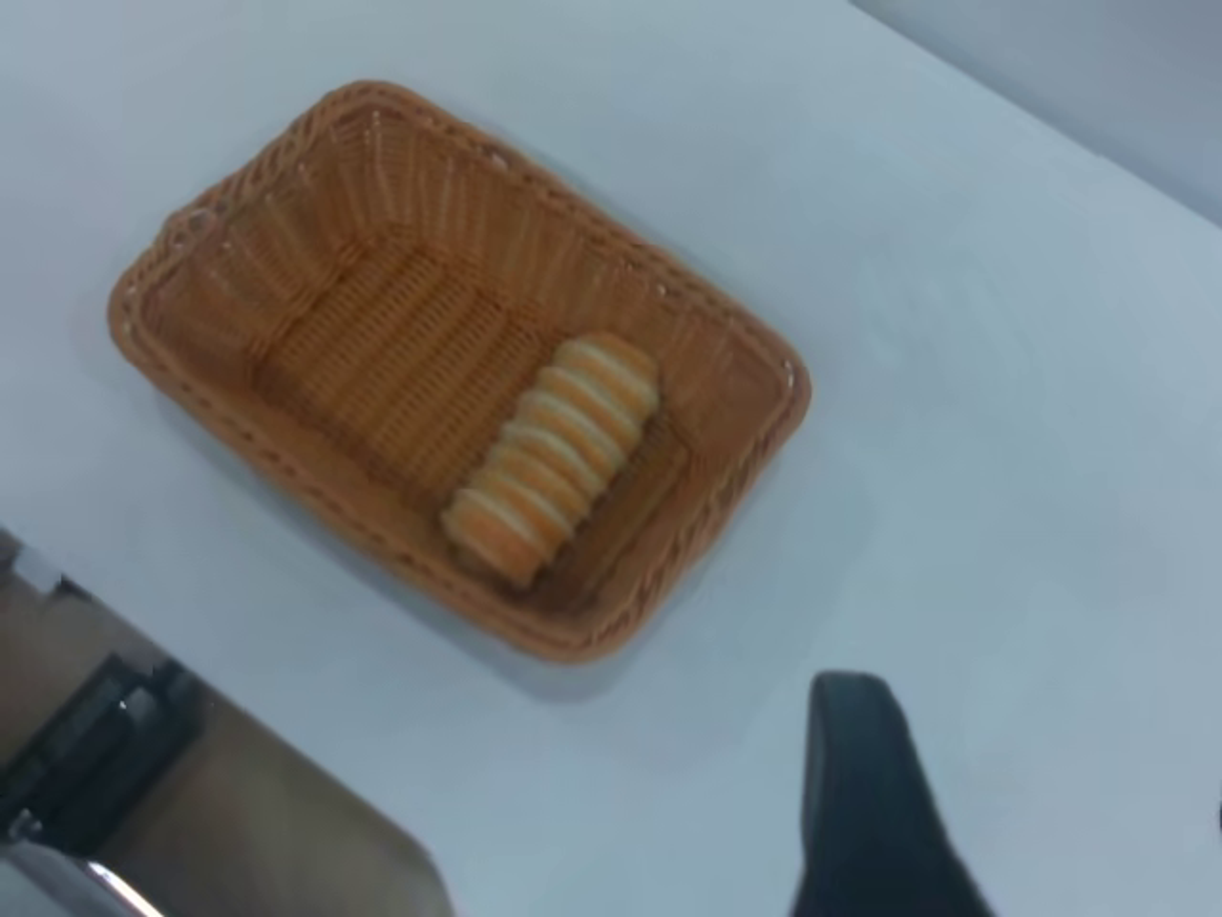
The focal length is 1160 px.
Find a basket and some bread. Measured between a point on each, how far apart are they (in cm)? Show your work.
Basket: at (193, 354), depth ~ 57.8 cm
Bread: at (550, 459), depth ~ 56.5 cm
Difference across the image ~ 18.4 cm
Depth difference = 57.8 - 56.5 = 1.3 cm
Distance = sqrt(difference across the image**2 + depth difference**2) = sqrt(18.4**2 + 1.3**2) = 18.4 cm
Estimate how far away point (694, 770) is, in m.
0.57
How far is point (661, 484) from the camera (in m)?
0.62
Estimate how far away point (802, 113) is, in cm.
71.7
